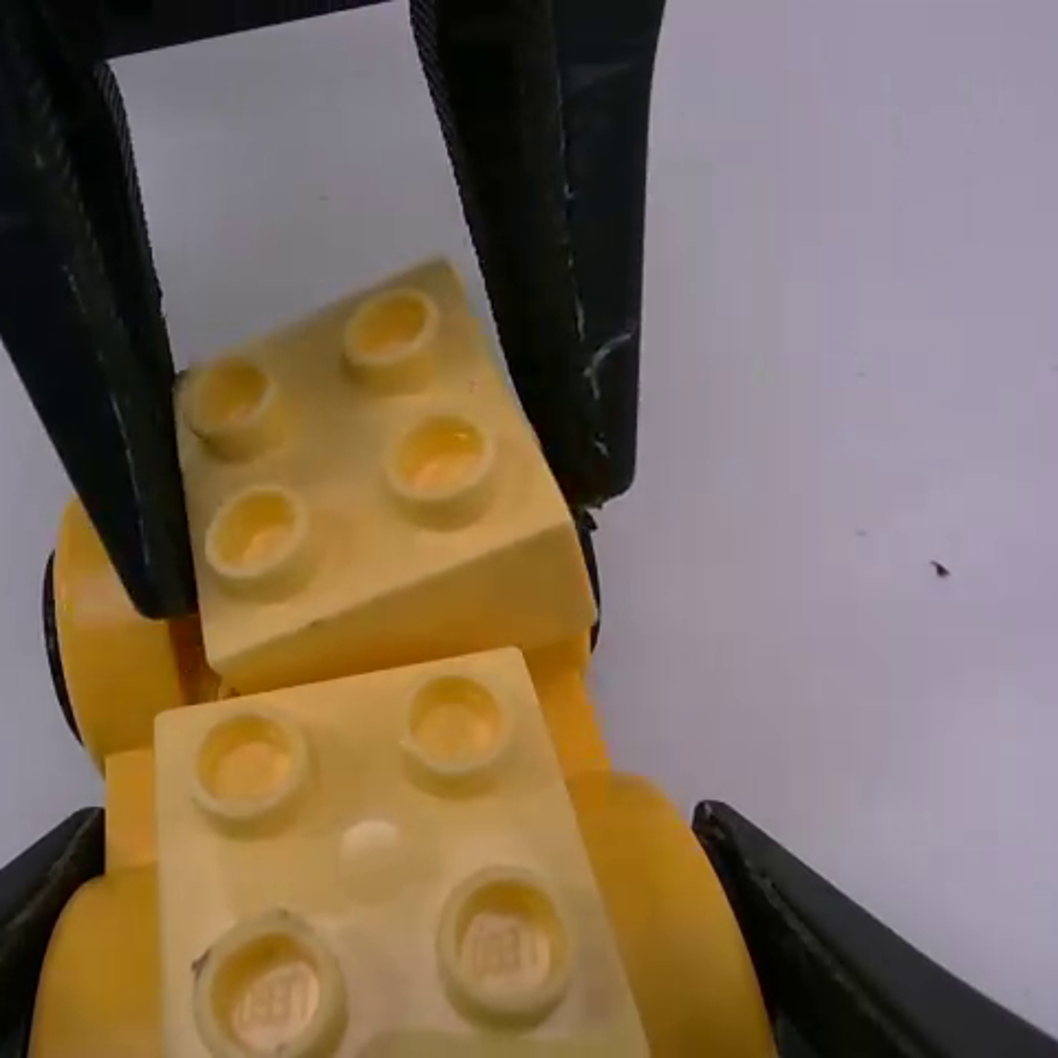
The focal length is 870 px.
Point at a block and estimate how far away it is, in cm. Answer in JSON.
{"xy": [378, 882], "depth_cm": 6.2}
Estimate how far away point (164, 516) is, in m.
0.08
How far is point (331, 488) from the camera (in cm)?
7.9
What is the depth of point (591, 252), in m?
0.07
